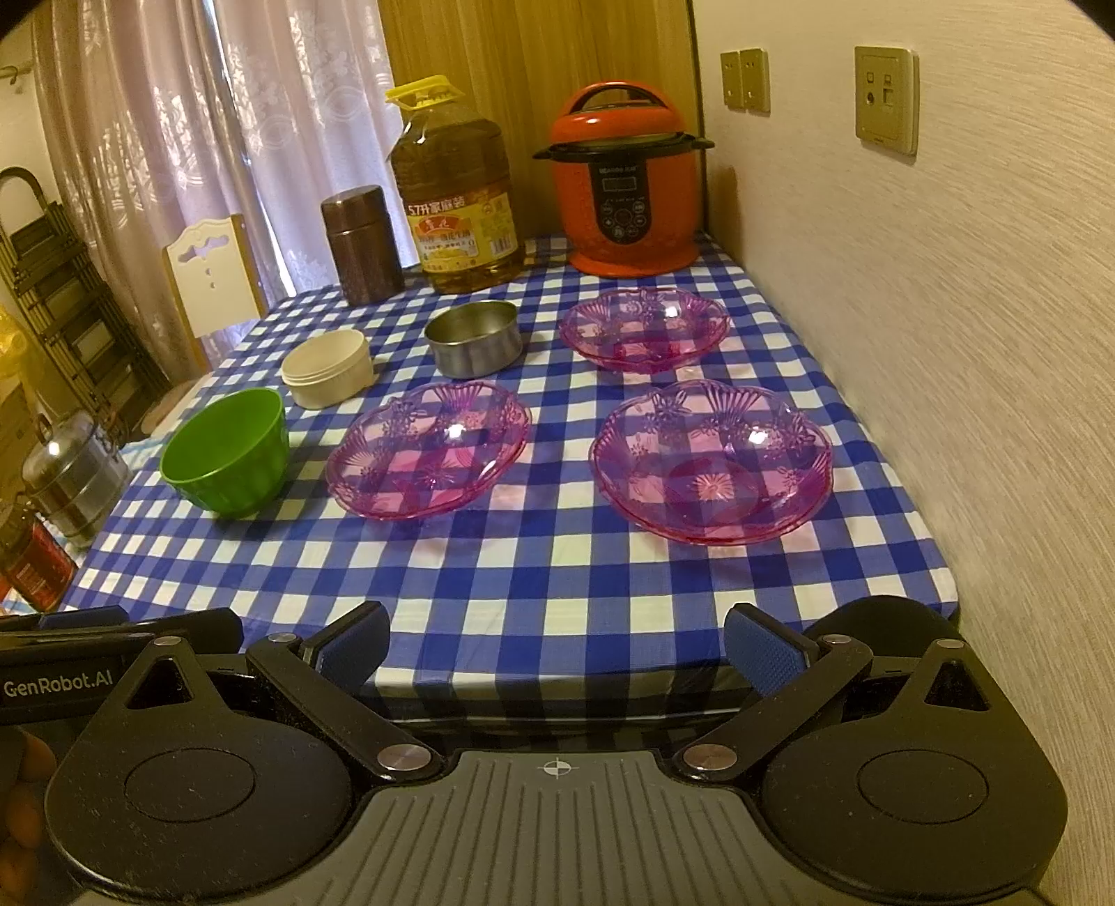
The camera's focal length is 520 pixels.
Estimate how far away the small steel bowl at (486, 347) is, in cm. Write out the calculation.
Actual size ≈ 10.0 cm
Edges: (431, 347), (519, 332)
Size in pixels = √((519 - 431)² + (347 - 332)²) = 89 px
Distance from the camera = focal length · actual size / size in pixels = 520 · 10.0 / 89 = 58.4 cm
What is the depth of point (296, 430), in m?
0.558
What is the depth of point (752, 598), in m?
0.317
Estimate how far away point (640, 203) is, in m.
0.623
